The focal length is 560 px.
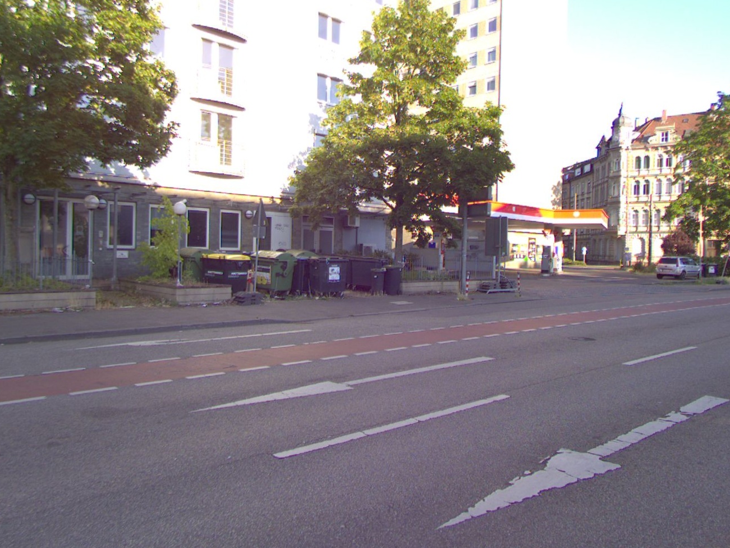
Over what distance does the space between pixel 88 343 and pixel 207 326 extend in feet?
10.0

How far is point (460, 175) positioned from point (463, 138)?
7.49ft

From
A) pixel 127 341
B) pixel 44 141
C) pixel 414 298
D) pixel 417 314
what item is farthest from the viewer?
pixel 414 298

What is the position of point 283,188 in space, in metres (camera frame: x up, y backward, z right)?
(3.66, -24.66, -3.67)

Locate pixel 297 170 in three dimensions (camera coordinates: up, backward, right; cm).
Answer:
(368, -2048, -251)

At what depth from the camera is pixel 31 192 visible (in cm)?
1732

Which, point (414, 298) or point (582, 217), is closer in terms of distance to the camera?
point (414, 298)

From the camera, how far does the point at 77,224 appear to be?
1859cm

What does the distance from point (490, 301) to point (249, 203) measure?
1065cm

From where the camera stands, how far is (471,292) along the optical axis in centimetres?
2196

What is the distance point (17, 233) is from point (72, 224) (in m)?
3.34

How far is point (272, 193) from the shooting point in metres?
24.1

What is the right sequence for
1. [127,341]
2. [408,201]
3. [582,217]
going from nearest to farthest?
[127,341], [408,201], [582,217]

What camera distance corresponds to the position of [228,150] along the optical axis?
24.5 m

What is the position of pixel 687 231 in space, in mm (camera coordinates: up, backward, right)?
(3475, -47939, 26819)

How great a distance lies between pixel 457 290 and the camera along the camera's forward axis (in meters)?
22.2

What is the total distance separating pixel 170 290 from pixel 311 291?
523 cm

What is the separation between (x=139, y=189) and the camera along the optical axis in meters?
20.0

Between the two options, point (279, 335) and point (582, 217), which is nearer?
point (279, 335)

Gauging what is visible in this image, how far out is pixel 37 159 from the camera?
470 inches

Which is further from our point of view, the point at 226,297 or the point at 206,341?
the point at 226,297

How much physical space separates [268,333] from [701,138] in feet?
160

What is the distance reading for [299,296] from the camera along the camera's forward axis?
18008 mm
